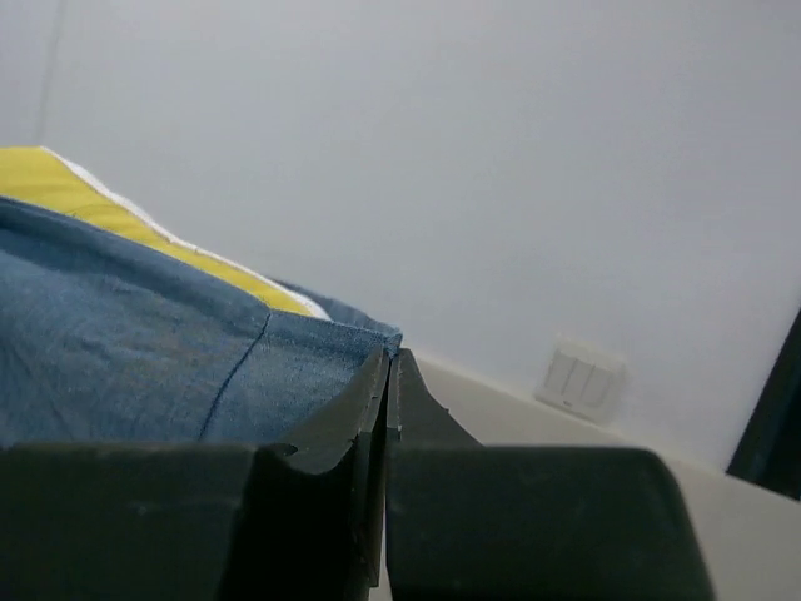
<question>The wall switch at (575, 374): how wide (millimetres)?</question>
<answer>96mm or so.</answer>
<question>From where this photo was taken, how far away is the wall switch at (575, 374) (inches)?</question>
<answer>Looks like 24.5in.</answer>
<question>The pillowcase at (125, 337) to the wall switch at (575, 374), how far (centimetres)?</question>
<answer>Approximately 55.3cm.</answer>
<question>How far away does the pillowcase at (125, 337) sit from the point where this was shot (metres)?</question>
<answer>Close to 0.169m.</answer>
